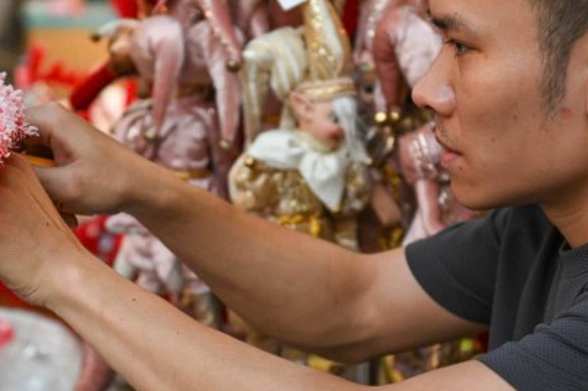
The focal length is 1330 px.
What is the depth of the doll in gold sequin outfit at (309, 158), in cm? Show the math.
Endpoints: (303, 88), (303, 232)
True span ≈ 23.4 cm
Span in the image = 232 - 88 = 144 px
Depth = focal length * true span / span in the image = 1330 * 23.4 / 144 = 216.1 cm
